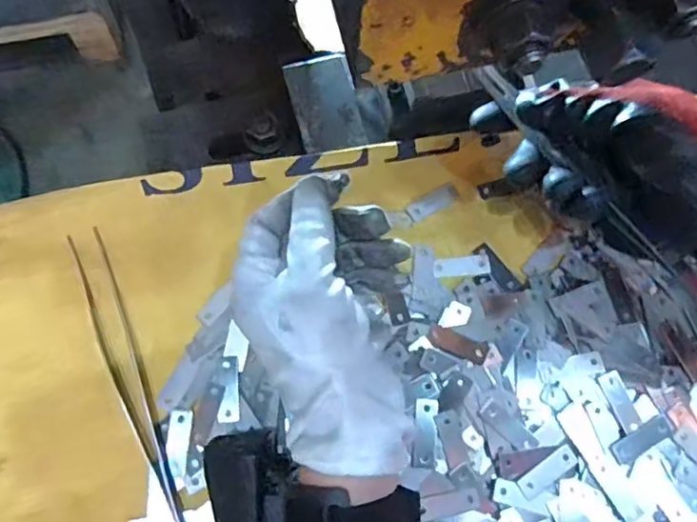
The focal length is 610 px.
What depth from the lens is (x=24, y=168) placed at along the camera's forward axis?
1.091 metres

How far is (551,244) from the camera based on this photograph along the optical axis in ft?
1.216

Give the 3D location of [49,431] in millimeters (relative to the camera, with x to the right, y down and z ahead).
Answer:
(-159, 91, 323)

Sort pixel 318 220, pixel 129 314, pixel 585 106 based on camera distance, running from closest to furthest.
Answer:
1. pixel 318 220
2. pixel 585 106
3. pixel 129 314

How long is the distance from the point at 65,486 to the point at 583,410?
28.0 centimetres

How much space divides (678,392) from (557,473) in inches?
3.30

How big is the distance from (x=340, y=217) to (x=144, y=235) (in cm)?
13.2

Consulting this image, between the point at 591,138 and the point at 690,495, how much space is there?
19.9cm

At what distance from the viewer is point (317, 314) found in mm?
255

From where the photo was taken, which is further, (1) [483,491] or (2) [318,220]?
(1) [483,491]

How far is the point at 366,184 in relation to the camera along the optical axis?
37.7 cm

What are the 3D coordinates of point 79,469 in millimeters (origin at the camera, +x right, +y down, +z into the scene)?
(-142, 110, 320)

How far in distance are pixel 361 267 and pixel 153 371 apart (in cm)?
13.2

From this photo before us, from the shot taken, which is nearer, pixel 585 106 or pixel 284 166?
pixel 585 106

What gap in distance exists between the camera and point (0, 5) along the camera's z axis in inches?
44.27

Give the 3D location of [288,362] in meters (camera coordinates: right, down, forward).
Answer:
(-0.025, 0.043, 0.256)

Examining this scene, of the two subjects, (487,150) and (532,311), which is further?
(487,150)

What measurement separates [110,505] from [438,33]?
28.0 centimetres

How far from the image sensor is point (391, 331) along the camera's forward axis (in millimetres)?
348

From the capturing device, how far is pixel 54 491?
313 millimetres

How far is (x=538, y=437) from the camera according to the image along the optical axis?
33.1cm

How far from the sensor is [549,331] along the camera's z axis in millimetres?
345

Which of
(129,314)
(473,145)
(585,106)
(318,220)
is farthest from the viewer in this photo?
(473,145)
